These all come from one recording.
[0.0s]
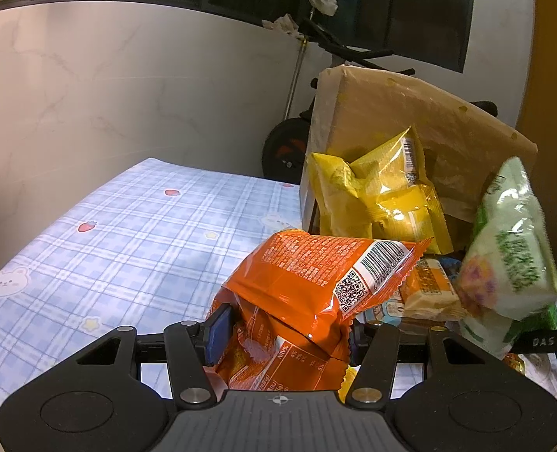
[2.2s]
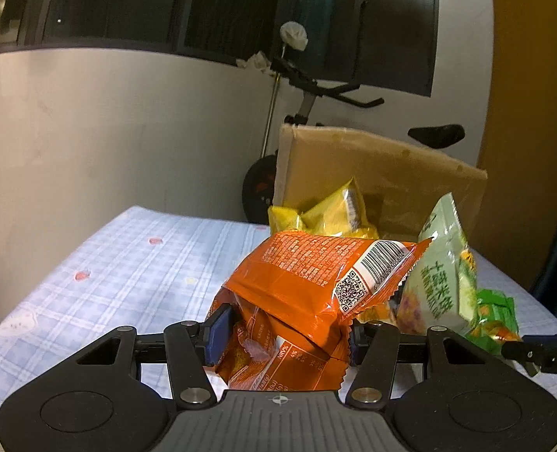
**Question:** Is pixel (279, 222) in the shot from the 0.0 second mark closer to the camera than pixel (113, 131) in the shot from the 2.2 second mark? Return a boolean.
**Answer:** true

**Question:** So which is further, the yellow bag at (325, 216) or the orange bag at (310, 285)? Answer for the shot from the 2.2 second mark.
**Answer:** the yellow bag

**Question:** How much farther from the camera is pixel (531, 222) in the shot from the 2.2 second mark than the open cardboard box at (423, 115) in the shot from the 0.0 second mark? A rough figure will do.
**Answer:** 29 centimeters

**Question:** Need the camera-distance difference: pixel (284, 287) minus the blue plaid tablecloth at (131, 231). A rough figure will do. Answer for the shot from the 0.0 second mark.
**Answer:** -22 centimeters

